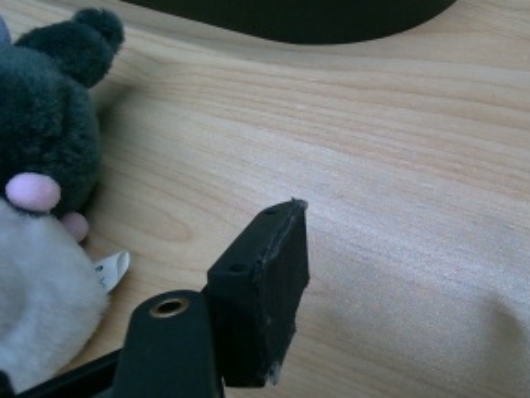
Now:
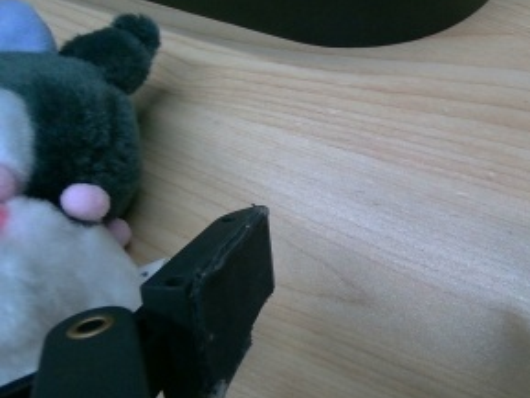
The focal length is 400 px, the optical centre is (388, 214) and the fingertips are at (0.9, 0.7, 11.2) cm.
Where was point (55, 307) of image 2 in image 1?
out of view
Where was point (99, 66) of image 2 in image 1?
[55, 58]
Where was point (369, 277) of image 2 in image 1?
[331, 269]
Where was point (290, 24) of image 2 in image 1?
[259, 21]
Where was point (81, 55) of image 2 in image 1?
[36, 47]
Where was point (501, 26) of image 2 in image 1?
[471, 24]
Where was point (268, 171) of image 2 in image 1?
[233, 165]
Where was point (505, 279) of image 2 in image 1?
[469, 269]
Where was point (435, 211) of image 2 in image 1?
[400, 203]
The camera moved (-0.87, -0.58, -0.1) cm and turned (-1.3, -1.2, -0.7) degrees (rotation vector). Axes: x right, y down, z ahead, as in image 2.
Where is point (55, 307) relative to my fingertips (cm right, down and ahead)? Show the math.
Match in image 1: out of view, so can't triangulate
Depth ≈ 7.5 cm
Right of the camera = (x − centre x) × depth / focal length = (55 − 388) × 7.5 / 400 = -6.2 cm
Down from the camera = (y − centre y) × depth / focal length = (307 − 214) × 7.5 / 400 = 1.7 cm
Offset = (right, down, depth) − fingertips = (-6.2, 1.7, 7.5) − (0.9, 0.7, 11.2) = (-7.1, 1.0, -3.7) cm
Would closing now pinch that exact spot? no
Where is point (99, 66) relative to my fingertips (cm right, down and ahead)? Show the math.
Match in image 1: (55, 58)
Lens distortion: small
With the camera's turn undone = (55, 58) rotated by (1.3, 1.2, 0.7) degrees = (68, 46)
Disparity in x = 68 − 99 = -31 px
Pixels from centre = 68 − 388 = -320 px
Depth = (focal length × move right − pixels from centre × move ahead) / disparity = (400 × (-0.87) − (-320) × (-0.1)) / (-31) = (-348 − 32) / (-31) = -380 / (-31) = 12.3 cm
Right of the camera = (x − centre x) × depth / focal length = (99 − 388) × 12.3 / 400 = -8.9 cm
Down from the camera = (y − centre y) × depth / focal length = (66 − 214) × 12.3 / 400 = -4.6 cm
Offset = (right, down, depth) − fingertips = (-8.9, -4.6, 12.3) − (0.9, 0.7, 11.2) = (-9.8, -5.3, 1.1) cm
Would closing now pinch that exact spot? no
